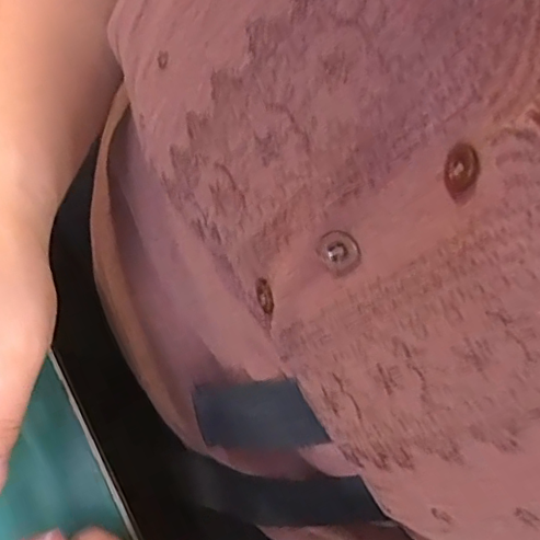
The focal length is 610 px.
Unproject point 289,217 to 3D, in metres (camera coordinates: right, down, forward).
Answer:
(0.005, -0.017, 0.204)

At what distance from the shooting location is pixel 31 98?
0.776 ft

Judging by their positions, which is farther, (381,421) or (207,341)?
(207,341)

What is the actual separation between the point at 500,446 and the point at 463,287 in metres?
0.046

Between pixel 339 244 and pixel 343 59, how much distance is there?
5.4 cm

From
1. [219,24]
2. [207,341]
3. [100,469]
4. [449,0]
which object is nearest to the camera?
[449,0]

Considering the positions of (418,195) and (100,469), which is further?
(100,469)

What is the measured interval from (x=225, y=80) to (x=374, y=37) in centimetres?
4.7

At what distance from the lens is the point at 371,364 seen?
19.8cm

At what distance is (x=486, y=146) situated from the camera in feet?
0.555

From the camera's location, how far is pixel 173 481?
0.357 meters

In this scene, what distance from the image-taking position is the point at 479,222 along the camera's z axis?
0.561 feet

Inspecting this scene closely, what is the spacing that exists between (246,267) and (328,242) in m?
0.036

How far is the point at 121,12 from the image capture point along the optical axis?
24.9cm

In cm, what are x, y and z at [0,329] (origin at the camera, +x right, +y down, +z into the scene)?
(-9.0, 2.0, 19.1)

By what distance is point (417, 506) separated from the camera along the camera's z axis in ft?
0.711

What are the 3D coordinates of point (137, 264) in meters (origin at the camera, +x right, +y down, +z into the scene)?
(-0.074, -0.003, 0.332)

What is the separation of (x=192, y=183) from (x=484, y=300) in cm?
11.3

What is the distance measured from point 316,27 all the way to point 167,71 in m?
0.059

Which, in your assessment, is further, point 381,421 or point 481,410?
point 381,421

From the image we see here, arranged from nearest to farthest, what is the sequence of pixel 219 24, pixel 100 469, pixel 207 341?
pixel 219 24 < pixel 100 469 < pixel 207 341

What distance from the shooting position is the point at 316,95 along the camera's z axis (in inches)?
7.45

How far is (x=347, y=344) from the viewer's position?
0.203m
